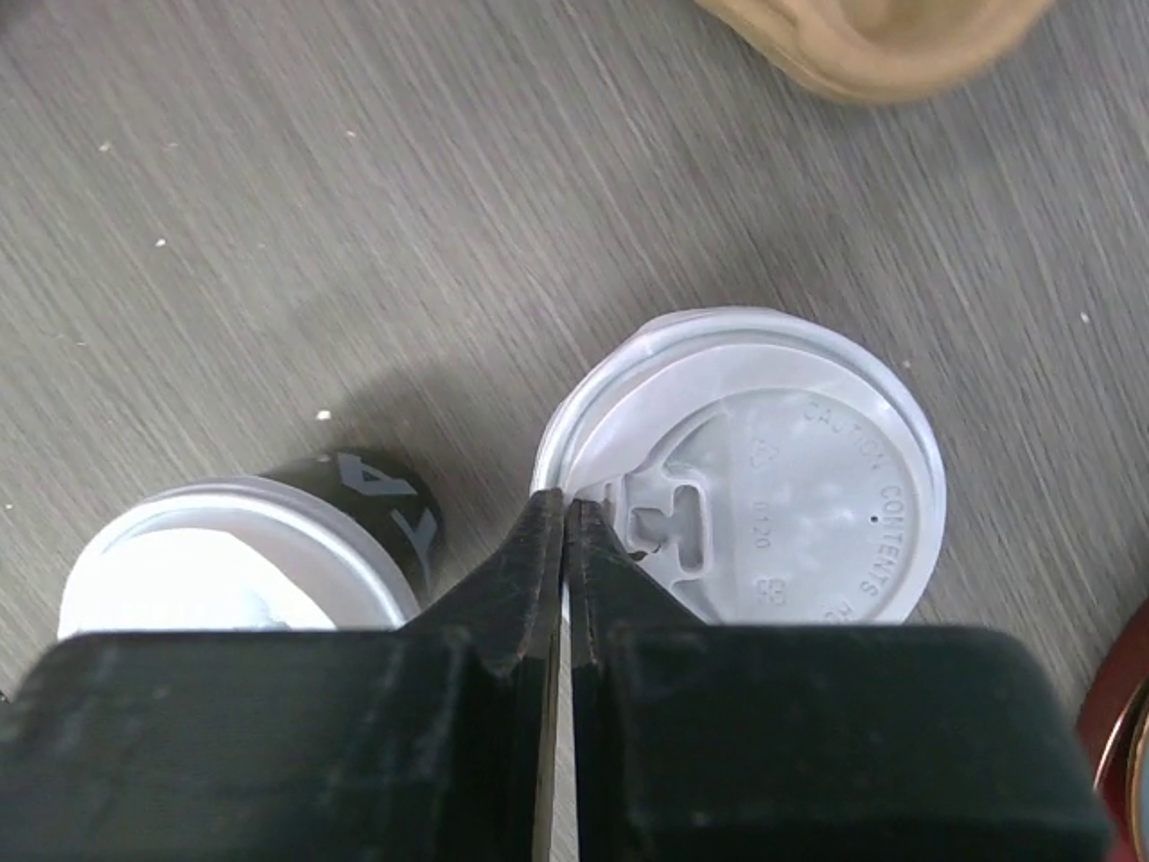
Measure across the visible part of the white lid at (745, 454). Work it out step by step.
Actual size ≈ 8.8 cm
Endpoints: (615, 354), (922, 591)
Size in the image = sqrt((922 - 615)^2 + (591 - 354)^2) = 388 px
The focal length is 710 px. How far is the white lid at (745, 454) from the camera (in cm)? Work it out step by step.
Distance = focal length * actual size / size in the image = 710 * 8.8 / 388 = 16.1 cm
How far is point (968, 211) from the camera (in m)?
0.223
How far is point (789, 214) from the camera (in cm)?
22.7
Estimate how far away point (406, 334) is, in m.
0.244
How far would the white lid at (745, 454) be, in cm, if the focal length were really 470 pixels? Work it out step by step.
Distance = focal length * actual size / size in the image = 470 * 8.8 / 388 = 10.7 cm
